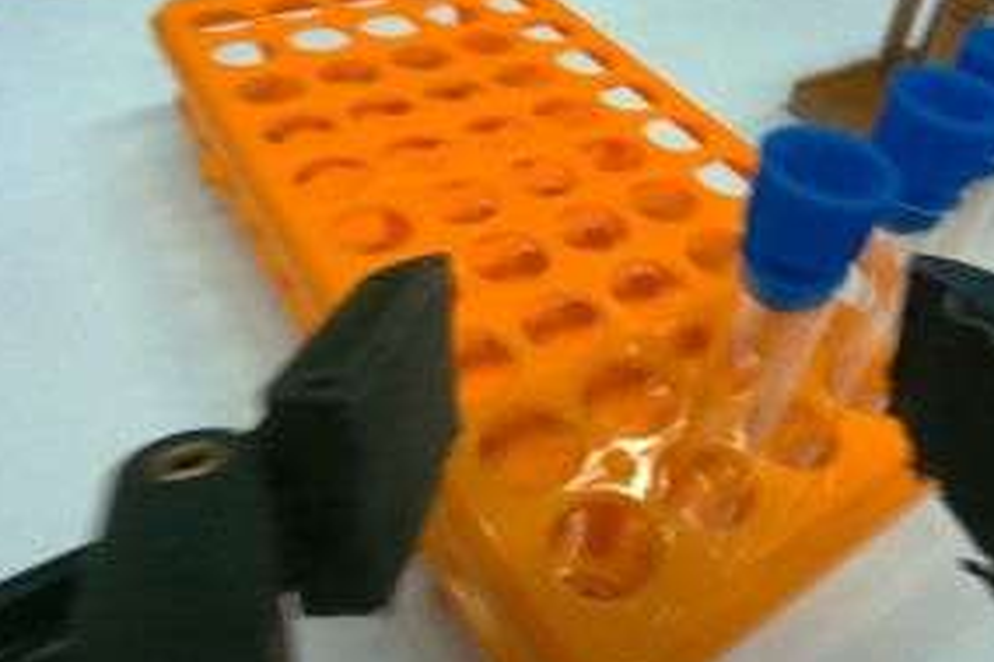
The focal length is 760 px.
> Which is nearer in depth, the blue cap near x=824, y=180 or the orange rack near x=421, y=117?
It looks like the blue cap is nearer.
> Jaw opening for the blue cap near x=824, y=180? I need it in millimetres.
About 14 millimetres, judging by the image.
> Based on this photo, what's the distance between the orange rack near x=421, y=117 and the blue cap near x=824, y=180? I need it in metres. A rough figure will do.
Roughly 0.14 metres in a straight line.
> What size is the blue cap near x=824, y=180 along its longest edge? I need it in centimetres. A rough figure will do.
Roughly 2 centimetres.
